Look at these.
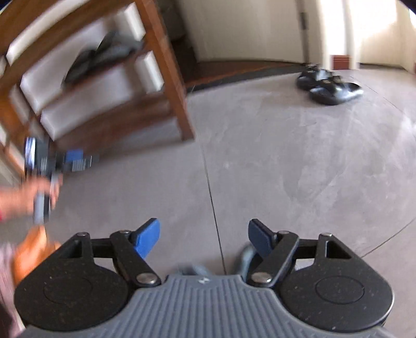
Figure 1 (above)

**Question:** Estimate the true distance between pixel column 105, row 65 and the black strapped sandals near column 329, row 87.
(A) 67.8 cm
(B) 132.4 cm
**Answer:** A

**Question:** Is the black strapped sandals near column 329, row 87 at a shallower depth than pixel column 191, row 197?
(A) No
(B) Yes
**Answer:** A

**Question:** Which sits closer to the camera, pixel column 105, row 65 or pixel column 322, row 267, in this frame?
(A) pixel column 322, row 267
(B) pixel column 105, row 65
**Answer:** A

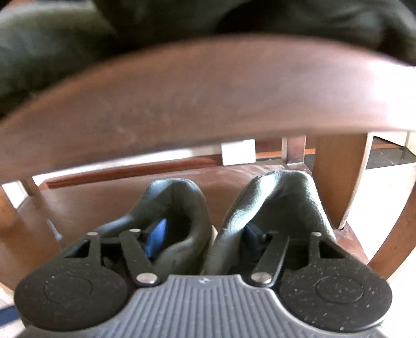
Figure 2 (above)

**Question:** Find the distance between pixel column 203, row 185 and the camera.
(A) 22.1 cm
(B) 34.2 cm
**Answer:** B

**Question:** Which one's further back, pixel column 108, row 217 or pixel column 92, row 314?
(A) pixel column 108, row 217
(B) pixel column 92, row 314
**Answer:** A

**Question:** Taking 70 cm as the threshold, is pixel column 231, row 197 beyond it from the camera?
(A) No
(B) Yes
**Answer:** A

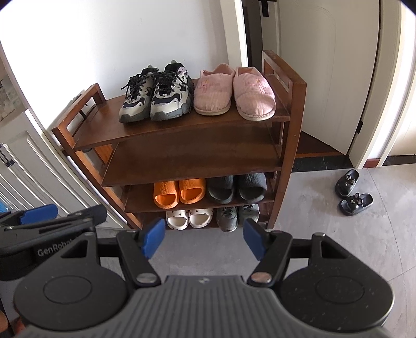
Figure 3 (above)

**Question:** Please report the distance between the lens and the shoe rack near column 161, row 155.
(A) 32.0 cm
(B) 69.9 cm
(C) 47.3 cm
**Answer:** B

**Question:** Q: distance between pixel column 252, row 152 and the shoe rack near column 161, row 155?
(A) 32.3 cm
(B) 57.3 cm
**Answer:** A

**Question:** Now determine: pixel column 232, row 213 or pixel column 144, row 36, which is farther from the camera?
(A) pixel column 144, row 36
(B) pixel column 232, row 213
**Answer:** B

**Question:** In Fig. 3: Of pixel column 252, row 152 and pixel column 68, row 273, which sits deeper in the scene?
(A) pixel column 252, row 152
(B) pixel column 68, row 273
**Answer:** A

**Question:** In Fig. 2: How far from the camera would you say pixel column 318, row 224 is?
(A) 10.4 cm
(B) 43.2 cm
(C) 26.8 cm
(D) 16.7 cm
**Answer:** A

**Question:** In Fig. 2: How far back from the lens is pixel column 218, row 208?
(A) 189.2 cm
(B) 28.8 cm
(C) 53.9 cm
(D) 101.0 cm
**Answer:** B

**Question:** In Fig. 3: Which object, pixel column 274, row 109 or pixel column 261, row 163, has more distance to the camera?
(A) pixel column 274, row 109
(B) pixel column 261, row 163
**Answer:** B

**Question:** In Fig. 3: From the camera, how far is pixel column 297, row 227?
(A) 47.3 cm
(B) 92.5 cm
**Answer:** B

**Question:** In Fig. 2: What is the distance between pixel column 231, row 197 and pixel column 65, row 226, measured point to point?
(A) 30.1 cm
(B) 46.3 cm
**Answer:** A

